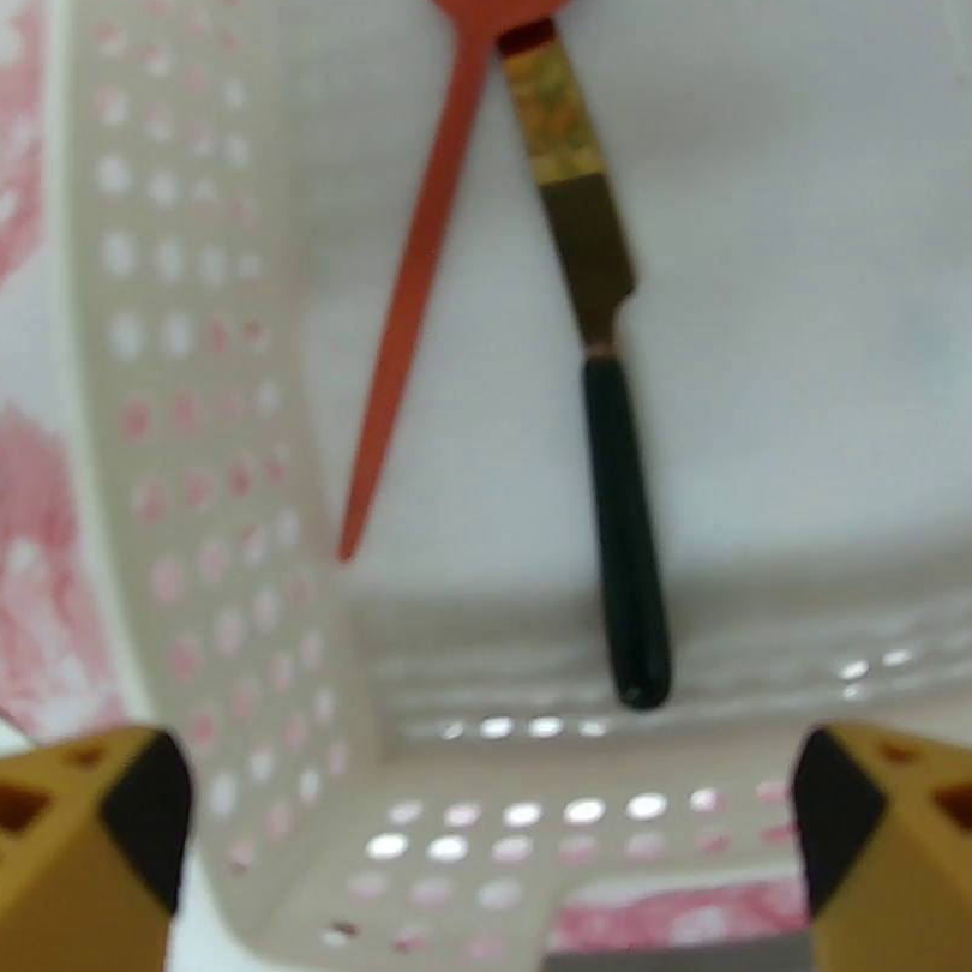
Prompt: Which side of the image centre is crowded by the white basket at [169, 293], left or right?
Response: left

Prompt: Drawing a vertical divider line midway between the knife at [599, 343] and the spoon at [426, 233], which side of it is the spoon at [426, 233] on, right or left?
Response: left

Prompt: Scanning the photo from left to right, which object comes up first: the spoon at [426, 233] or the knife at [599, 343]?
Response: the spoon

